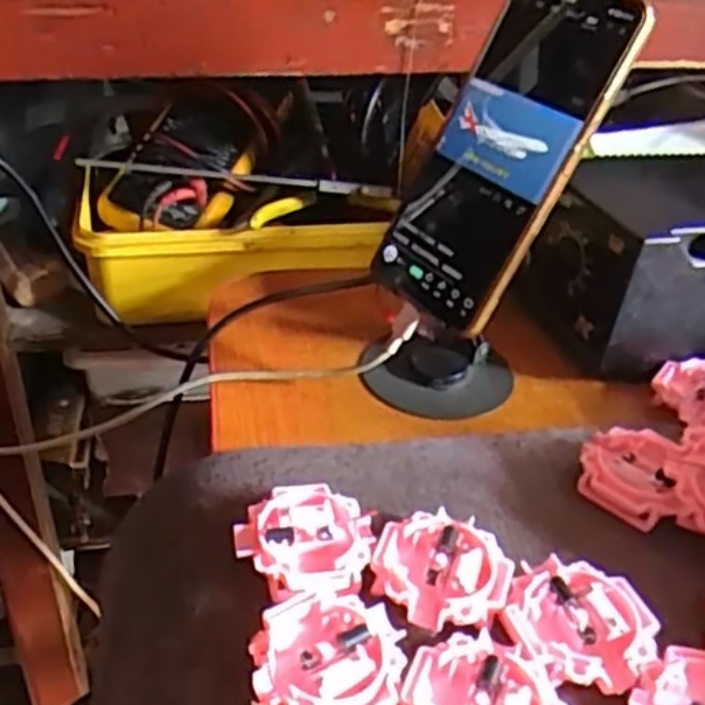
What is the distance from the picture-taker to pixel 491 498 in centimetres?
39.0

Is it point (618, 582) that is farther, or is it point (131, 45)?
point (131, 45)

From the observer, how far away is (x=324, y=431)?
438 mm

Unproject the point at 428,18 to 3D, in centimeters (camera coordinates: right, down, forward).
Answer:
(4.4, -19.4, 48.9)

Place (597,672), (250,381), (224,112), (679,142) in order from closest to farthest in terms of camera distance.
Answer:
(597,672)
(250,381)
(679,142)
(224,112)

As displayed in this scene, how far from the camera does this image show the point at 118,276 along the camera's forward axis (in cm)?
56.4

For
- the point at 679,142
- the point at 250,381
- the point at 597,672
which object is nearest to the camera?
the point at 597,672

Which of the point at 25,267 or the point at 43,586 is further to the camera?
the point at 43,586

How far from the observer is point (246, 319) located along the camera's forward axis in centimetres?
49.5

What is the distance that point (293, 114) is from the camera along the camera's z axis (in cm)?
67.0

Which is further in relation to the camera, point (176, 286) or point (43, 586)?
point (43, 586)

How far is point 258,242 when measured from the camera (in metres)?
0.57

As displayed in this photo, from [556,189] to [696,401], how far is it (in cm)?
14.4

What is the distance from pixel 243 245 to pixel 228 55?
0.14m

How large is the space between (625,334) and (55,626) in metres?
0.55

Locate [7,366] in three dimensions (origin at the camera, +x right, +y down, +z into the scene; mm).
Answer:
(-242, 10, 576)

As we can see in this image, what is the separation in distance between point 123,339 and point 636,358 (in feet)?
1.15

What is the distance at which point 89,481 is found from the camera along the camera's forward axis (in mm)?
797

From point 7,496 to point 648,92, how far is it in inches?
26.38

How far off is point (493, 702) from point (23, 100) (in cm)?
62.4

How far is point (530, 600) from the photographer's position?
331 millimetres

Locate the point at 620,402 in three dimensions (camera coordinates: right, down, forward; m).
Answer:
(0.143, 0.026, 0.465)

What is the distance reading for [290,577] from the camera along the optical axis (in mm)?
329
